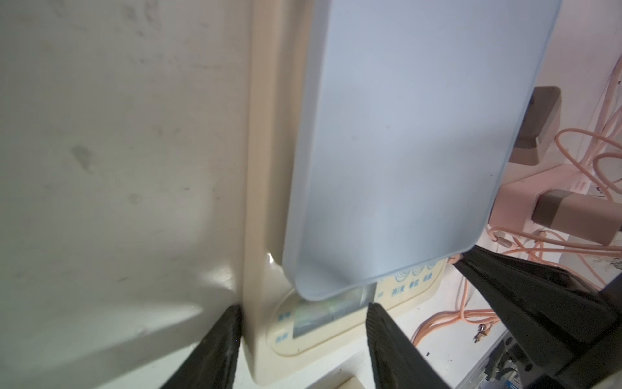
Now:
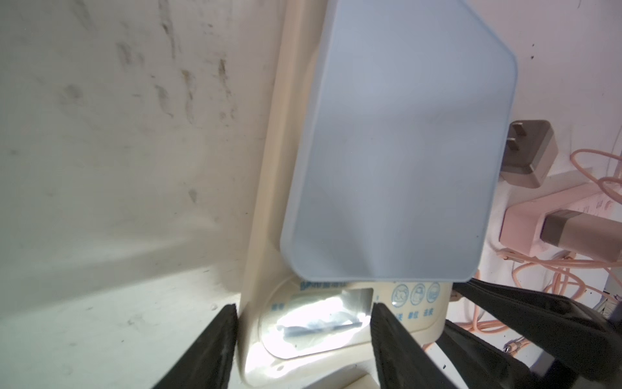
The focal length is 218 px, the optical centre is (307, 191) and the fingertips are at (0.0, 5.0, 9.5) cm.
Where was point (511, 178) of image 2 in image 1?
[515, 154]
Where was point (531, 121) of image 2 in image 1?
[542, 87]
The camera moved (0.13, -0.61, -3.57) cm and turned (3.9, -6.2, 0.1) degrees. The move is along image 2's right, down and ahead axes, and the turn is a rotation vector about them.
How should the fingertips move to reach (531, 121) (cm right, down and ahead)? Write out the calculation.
Same point in image 1: (542, 87)
Lens distortion: small
Corrected for the turn = (542, 87) rotated by (-3.9, 6.2, -0.1) degrees = (590, 92)
Shift in x = 590 - 531 = 59 px
Pixels from centre = 590 - 307 = 283 px
Depth = (focal length × move right - pixels from centre × move ahead) / shift = (218 × 0.13 - 283 × (-3.57)) / 59 = (28.34 - (-1010.31)) / 59 = 1038.65 / 59 = 17.6 cm
Right of the camera ≈ 18.2 cm
Down from the camera ≈ -5.3 cm
Offset = (right, down, depth) - fingertips = (18.2, -5.3, 17.6) - (0.0, 5.0, 9.5) = (18.2, -10.3, 8.1) cm
Is that point where the fingertips would close? no
